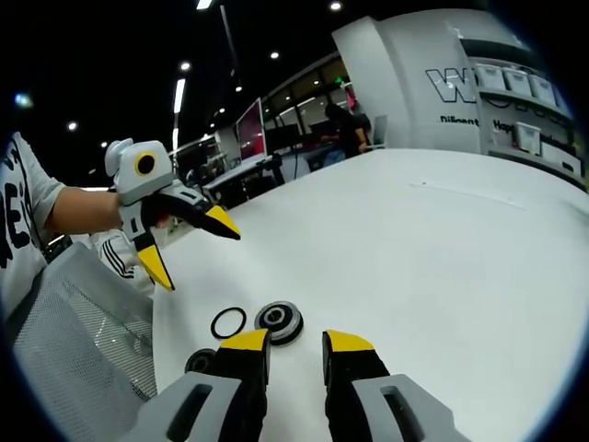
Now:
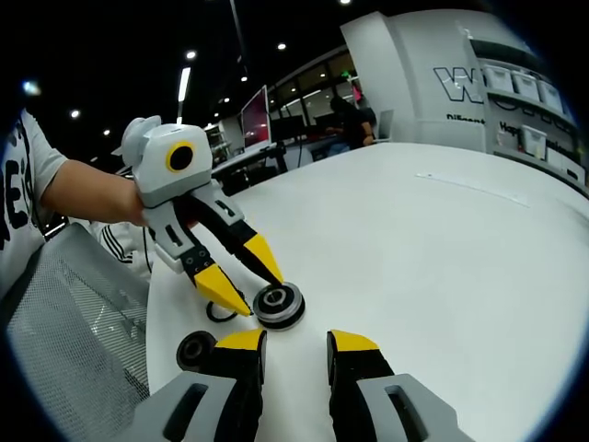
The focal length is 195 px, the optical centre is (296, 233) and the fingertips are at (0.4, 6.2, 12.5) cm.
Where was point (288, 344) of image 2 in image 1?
[289, 358]
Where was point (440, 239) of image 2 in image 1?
[434, 251]
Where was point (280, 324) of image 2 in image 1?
[280, 341]
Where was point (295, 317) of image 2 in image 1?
[295, 334]
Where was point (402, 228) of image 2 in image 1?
[397, 241]
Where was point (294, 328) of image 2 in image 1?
[294, 343]
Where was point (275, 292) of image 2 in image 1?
[275, 311]
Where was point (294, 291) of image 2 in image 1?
[292, 309]
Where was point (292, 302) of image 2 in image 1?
[291, 320]
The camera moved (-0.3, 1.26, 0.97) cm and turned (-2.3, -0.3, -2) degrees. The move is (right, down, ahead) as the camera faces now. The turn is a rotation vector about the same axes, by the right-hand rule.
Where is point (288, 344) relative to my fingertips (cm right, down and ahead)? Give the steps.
In image 1: (289, 358)
Lens distortion: too large to triangulate
Depth by eye ≈ 13.3 cm
Right of the camera ≈ -0.6 cm
Down from the camera ≈ 8.6 cm
Offset = (right, down, depth) - fingertips = (-0.6, 8.6, 13.3) - (0.4, 6.2, 12.5) = (-1.0, 2.4, 0.8) cm
Between the fingers? no
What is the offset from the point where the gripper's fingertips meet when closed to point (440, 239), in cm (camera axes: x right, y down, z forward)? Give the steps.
In image 1: (434, 251)
Lens distortion: too large to triangulate
Depth by eye ≈ 18.6 cm
Right of the camera ≈ 17.0 cm
Down from the camera ≈ 0.8 cm
Offset = (right, down, depth) - fingertips = (17.0, 0.8, 18.6) - (0.4, 6.2, 12.5) = (16.6, -5.4, 6.1) cm
Between the fingers? no
